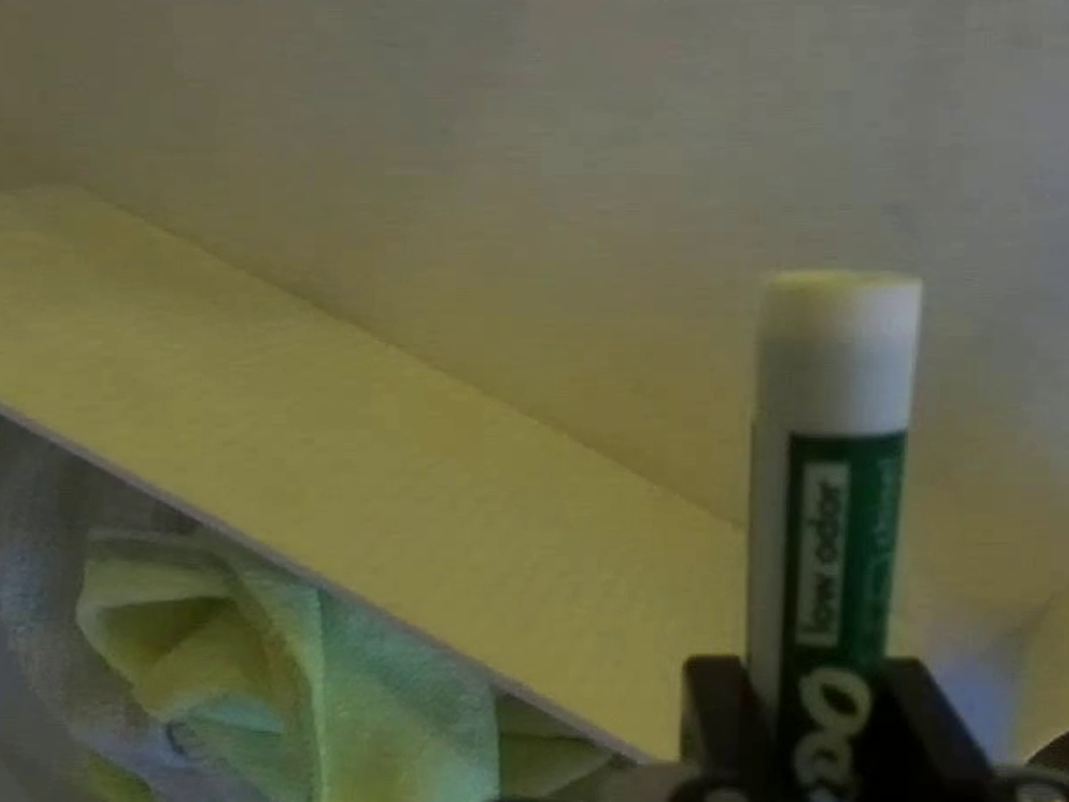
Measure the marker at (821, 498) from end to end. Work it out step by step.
Actual size ≈ 6.3 cm
Edges: (792, 797), (844, 270)
Size in pixels = sqrt((844 - 792)^2 + (797 - 270)^2) = 530 px
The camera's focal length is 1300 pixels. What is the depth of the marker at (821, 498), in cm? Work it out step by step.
Distance = focal length * actual size / size in pixels = 1300 * 6.3 / 530 = 15.5 cm
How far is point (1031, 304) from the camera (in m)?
0.39
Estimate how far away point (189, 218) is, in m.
0.47
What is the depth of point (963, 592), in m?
0.44
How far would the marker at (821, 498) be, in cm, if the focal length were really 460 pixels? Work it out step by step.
Distance = focal length * actual size / size in pixels = 460 * 6.3 / 530 = 5.5 cm
